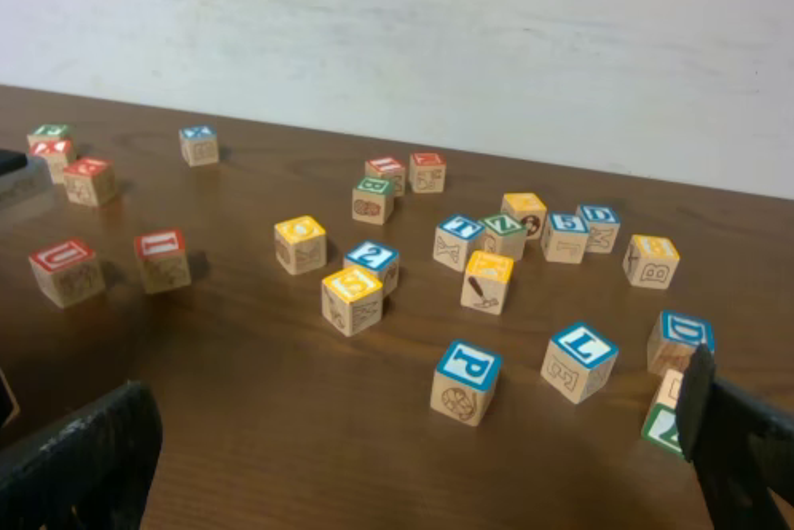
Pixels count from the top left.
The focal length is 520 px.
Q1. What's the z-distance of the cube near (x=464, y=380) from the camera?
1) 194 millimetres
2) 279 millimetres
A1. 2

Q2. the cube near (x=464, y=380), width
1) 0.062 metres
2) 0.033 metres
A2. 2

